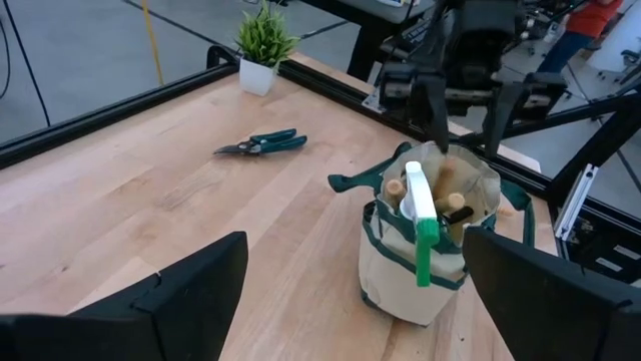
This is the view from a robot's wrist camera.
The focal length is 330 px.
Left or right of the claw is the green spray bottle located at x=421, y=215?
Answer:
right
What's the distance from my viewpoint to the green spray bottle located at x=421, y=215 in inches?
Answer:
9.3
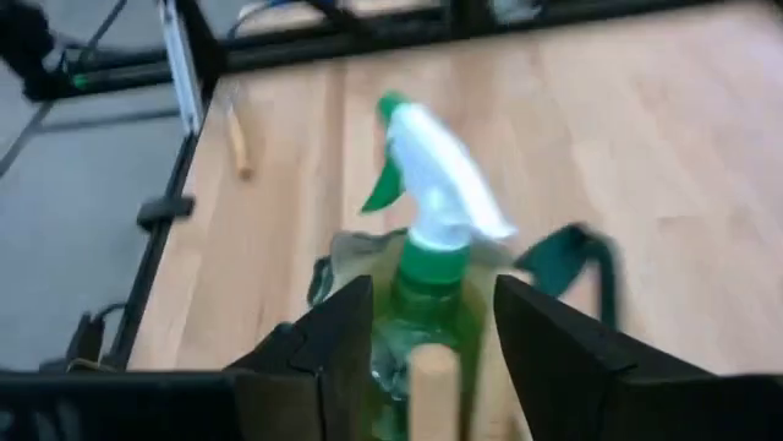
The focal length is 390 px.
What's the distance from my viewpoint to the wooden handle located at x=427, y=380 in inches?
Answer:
6.3
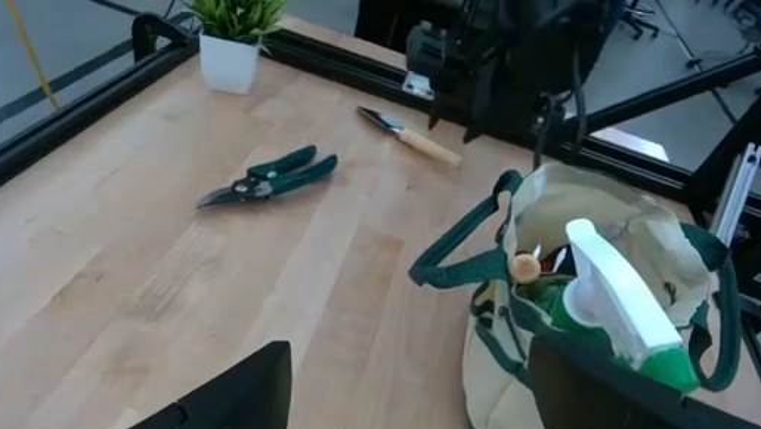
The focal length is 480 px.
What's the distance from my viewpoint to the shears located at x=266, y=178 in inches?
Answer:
19.2
